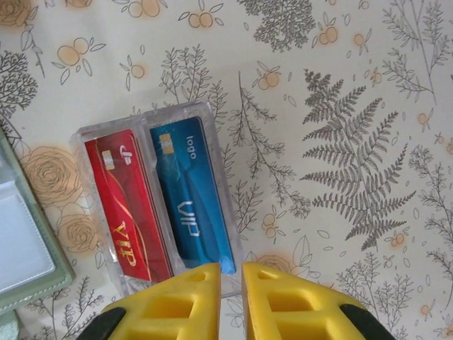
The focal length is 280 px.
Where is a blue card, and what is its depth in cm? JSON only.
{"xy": [191, 198], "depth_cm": 14.1}
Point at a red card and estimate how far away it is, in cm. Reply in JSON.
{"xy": [127, 205], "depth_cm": 15.6}
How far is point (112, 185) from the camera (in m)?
0.159
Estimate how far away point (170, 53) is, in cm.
18.5
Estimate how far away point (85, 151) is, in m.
0.172
